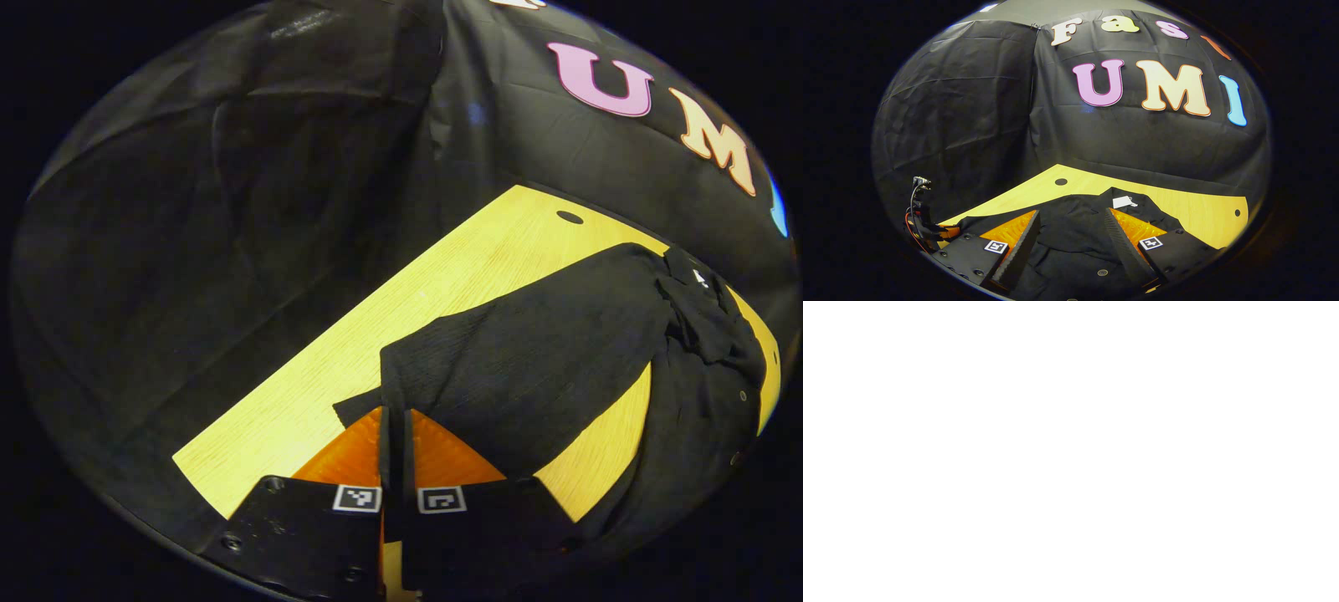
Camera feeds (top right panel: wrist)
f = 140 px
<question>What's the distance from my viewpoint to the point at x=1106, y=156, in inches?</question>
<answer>29.3 inches</answer>
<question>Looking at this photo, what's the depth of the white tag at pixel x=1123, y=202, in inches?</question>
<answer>15.7 inches</answer>
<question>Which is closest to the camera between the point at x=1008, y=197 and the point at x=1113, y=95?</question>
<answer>the point at x=1008, y=197</answer>
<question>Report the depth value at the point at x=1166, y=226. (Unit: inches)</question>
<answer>10.2 inches</answer>
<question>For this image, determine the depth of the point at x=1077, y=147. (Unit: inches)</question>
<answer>33.0 inches</answer>
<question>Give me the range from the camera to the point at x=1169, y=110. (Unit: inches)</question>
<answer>17.9 inches</answer>
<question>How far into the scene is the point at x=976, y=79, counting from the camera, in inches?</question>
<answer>20.0 inches</answer>
